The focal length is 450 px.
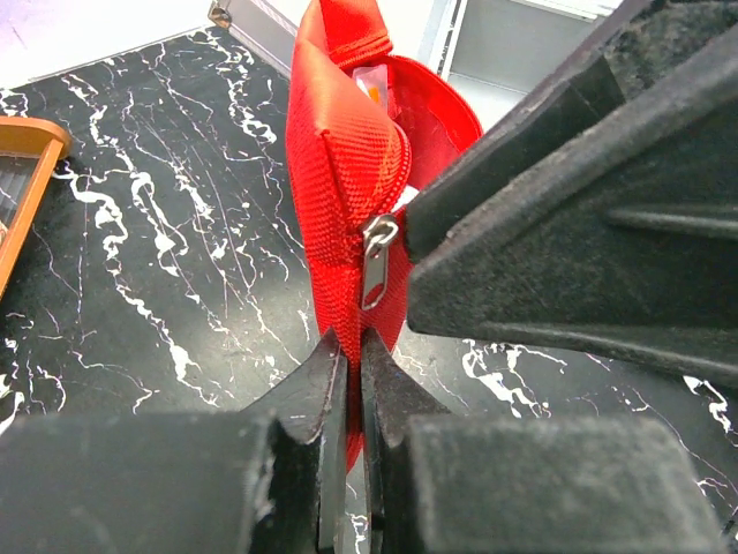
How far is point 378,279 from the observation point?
0.395 ft

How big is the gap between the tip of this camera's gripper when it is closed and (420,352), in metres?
0.231

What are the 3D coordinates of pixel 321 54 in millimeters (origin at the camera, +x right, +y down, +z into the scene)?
(-11, -62, 125)

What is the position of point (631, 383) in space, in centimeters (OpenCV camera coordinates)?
(23.0, 8.8, 38.0)

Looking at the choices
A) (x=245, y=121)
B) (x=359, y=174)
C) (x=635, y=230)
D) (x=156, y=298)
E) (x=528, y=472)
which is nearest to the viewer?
(x=528, y=472)

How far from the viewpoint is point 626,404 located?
370 millimetres

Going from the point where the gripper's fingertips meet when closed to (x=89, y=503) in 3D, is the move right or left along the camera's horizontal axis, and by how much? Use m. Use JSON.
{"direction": "left", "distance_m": 0.016}

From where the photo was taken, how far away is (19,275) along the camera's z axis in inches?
14.20

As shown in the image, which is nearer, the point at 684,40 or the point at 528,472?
the point at 528,472

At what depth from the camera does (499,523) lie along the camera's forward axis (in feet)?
0.095

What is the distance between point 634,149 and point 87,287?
1.306 ft

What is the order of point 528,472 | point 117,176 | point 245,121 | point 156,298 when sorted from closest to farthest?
point 528,472 < point 156,298 < point 117,176 < point 245,121

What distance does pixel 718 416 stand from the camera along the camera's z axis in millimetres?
375

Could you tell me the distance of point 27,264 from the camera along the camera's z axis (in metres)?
0.366

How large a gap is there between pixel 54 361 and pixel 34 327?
35 mm

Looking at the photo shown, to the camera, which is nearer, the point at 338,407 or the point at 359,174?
the point at 338,407

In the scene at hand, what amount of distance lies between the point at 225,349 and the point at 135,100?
0.297 metres

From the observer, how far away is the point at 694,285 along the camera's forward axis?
0.070 meters

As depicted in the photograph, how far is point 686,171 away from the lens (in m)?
0.062

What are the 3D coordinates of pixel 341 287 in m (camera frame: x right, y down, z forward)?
(-0.005, 0.002, 0.115)

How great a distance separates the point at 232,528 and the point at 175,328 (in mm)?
355

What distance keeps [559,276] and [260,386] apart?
0.997 feet

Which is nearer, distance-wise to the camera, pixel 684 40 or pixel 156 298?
pixel 684 40

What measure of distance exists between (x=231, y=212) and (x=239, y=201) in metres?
0.015

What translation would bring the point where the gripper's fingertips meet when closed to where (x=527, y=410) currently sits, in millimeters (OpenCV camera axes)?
(135, 84, 209)

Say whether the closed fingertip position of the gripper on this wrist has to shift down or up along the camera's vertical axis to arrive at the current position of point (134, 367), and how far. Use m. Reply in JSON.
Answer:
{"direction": "down", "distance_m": 0.047}

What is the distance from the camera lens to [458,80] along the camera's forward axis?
1.778ft
